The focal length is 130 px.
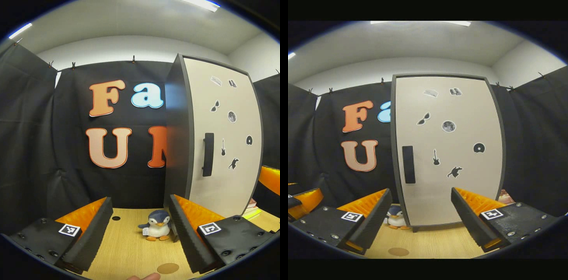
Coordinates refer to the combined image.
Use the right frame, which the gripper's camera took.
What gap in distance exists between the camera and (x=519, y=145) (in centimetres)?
108.4

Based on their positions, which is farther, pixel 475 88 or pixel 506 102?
pixel 506 102

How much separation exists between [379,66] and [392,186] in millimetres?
1926

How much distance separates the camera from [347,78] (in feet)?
4.72

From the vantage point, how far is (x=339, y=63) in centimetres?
137.6

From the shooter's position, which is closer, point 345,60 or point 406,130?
point 406,130

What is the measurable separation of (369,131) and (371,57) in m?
1.71

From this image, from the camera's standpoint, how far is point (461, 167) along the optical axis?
394 millimetres

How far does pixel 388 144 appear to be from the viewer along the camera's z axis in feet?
3.03

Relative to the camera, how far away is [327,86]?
1355mm

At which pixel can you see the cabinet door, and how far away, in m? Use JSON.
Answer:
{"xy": [447, 152], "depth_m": 0.396}

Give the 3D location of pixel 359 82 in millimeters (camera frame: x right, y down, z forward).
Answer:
(-991, -990, 1458)

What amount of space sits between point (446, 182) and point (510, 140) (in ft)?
3.51

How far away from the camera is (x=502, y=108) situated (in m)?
1.14

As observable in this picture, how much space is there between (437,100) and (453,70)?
1.81m

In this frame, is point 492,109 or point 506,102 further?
point 506,102

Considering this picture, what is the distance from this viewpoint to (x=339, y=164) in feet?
2.88

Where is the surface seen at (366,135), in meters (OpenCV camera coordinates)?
(-0.490, -0.043, 0.911)
